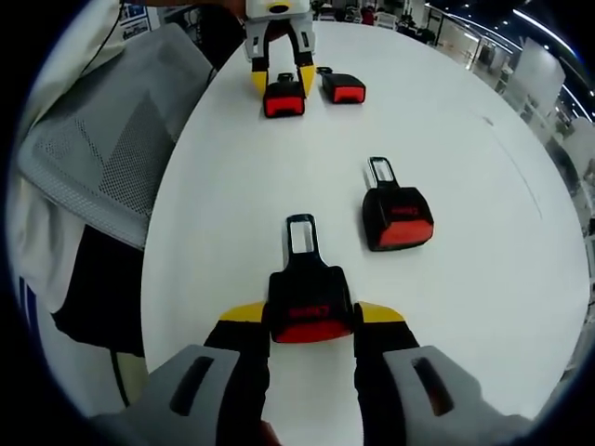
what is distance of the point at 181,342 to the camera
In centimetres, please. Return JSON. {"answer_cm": 11.5}
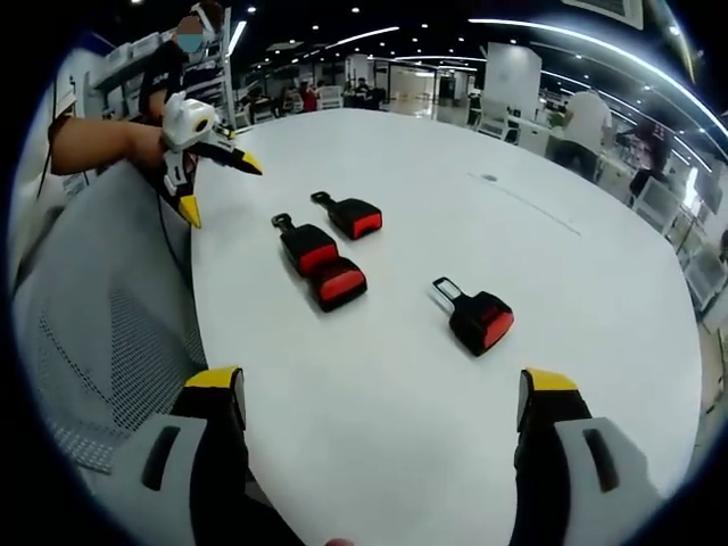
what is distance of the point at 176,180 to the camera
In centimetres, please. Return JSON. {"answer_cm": 25.3}
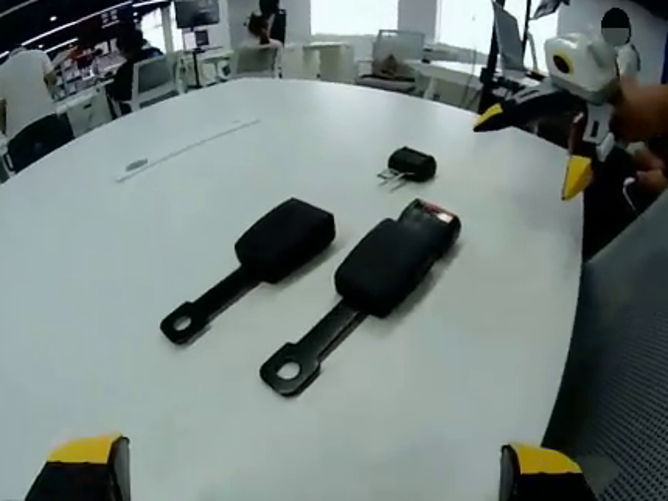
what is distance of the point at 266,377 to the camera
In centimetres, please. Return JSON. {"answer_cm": 17.9}
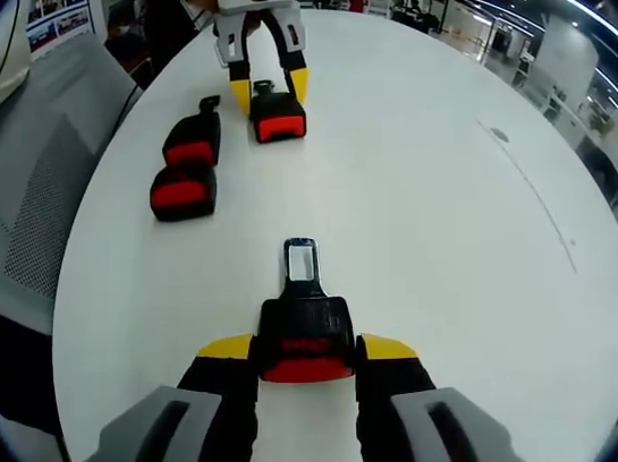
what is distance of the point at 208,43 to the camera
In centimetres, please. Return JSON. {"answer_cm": 51.9}
